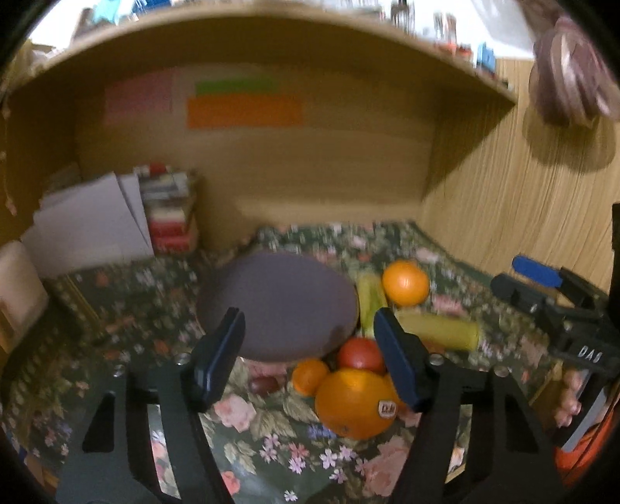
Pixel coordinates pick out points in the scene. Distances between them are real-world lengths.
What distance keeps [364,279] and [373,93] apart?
36.1cm

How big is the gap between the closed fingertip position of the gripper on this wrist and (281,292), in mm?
180

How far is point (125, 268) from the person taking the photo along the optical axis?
26.0 cm

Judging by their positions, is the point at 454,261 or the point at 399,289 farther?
the point at 454,261

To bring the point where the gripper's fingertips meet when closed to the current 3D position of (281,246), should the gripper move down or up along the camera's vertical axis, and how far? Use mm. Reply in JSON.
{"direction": "up", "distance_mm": 42}

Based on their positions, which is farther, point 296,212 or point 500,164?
point 296,212

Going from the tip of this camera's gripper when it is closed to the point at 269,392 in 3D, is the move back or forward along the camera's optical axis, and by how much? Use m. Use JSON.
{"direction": "forward", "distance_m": 0.051}

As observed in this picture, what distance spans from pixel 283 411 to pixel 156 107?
1.563ft

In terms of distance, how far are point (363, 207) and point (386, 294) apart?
26.9 centimetres

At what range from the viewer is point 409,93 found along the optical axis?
394 millimetres

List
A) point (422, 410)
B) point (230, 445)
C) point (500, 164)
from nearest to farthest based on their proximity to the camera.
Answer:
point (422, 410) < point (230, 445) < point (500, 164)

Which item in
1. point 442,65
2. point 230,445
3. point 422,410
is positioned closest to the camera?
point 422,410

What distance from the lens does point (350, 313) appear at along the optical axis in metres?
0.269

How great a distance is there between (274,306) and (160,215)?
224mm

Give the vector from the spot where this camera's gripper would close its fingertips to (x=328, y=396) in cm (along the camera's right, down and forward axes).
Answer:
(1.3, 6.7, 1.3)

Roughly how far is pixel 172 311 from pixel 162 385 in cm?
24.2

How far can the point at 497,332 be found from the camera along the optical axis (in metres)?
0.244

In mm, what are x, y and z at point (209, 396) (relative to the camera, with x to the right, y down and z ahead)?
(-32, 46, 61)

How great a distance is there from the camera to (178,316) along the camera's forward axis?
253 mm

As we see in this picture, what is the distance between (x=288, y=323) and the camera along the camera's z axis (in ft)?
0.862

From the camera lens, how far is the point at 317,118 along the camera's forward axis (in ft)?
1.287

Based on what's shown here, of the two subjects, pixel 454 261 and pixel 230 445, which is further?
pixel 454 261

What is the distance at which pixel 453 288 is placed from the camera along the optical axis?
344 millimetres

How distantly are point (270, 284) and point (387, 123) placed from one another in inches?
15.37

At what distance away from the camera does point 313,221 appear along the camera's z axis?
501 millimetres

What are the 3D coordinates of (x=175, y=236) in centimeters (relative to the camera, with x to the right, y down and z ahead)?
(-21.3, -2.2, 33.4)

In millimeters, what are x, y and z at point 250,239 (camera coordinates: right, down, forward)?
(-106, -20, 416)
